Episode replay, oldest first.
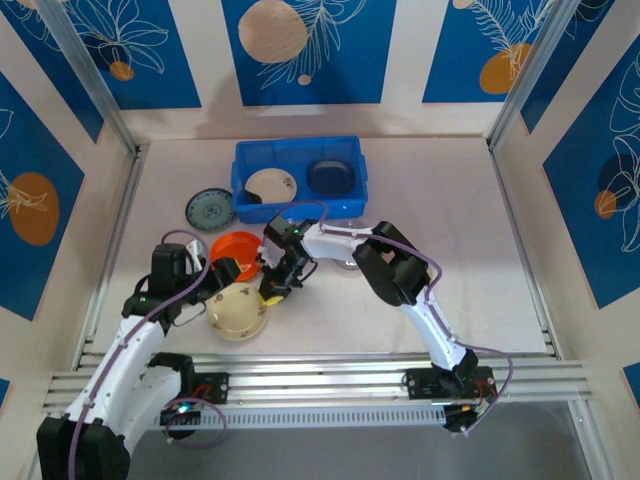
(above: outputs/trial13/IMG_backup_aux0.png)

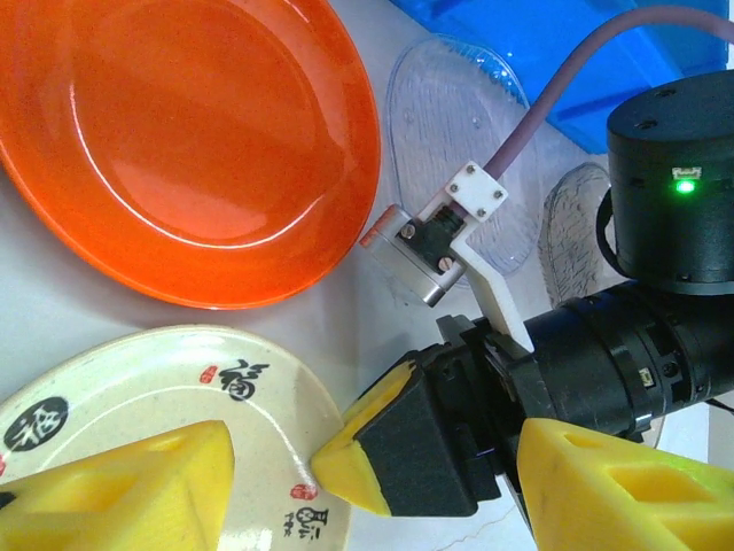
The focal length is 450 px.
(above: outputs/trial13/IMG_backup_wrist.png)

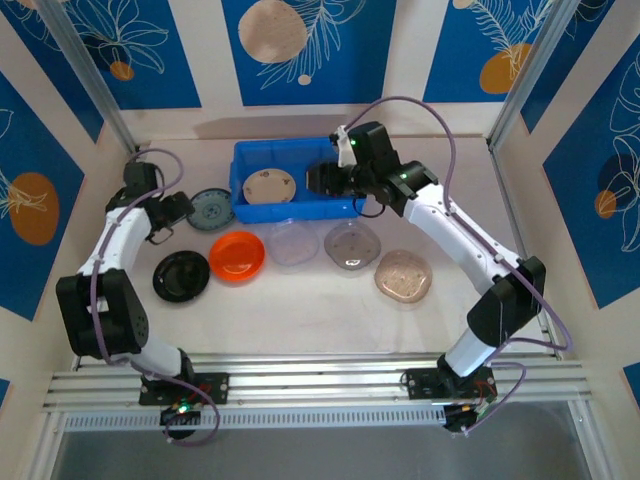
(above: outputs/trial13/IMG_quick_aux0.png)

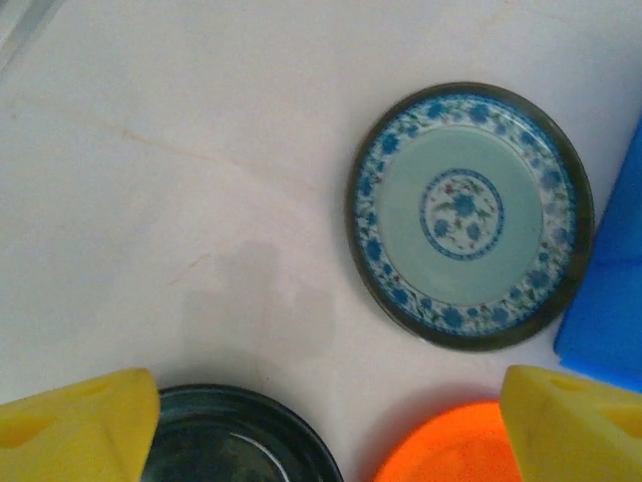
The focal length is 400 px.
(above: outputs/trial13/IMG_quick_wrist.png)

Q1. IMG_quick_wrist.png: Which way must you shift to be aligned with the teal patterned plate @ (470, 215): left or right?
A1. right

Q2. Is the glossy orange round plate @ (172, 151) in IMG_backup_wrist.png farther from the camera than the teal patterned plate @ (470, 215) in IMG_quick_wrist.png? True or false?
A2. false

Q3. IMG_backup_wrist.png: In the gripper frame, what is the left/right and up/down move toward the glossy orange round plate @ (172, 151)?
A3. left 7.4 cm; up 4.1 cm

